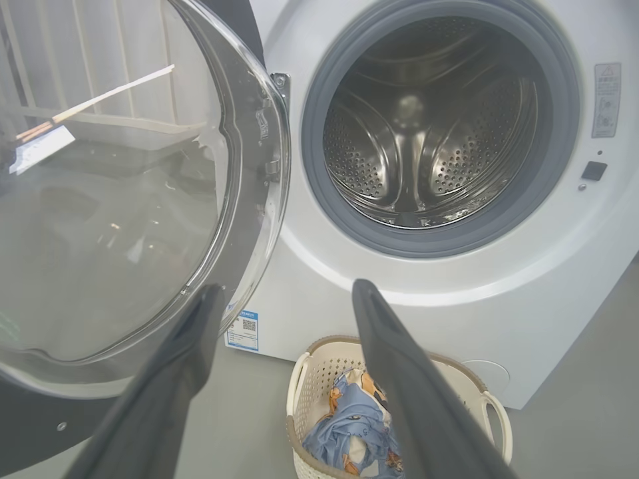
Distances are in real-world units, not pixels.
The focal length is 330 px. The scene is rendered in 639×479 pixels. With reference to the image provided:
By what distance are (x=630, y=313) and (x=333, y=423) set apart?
0.941 metres

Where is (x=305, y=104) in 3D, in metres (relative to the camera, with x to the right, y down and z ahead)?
(-0.018, -0.168, 0.408)

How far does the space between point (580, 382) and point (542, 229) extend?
47.3 centimetres

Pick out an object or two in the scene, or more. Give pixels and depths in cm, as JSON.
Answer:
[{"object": "grey warning sticker", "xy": [606, 100], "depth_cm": 36.7}]

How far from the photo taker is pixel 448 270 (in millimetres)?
512

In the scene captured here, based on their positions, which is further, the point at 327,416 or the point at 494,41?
the point at 327,416

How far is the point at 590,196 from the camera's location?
422 millimetres

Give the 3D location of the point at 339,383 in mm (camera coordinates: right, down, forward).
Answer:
(30, 233, 543)

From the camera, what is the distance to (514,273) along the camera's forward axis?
489 mm

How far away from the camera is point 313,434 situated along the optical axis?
491mm

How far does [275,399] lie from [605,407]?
2.099ft

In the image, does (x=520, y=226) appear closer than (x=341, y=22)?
No

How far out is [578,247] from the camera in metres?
0.443

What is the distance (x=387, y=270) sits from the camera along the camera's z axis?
528mm

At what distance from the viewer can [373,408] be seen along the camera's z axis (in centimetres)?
50.2

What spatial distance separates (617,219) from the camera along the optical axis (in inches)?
16.39

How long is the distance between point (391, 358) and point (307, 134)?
382 millimetres

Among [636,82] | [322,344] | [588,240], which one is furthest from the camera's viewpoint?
[322,344]
